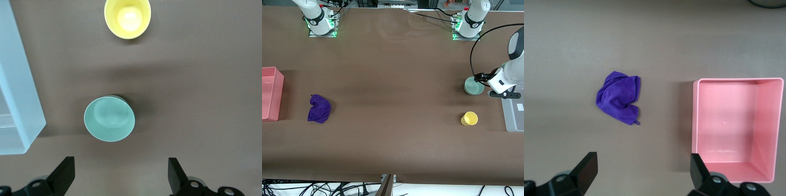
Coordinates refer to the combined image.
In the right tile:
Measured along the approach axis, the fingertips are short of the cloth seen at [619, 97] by 13.5 inches.
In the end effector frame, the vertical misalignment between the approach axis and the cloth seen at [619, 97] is 1.0 inches up.
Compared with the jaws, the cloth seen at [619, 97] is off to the left.
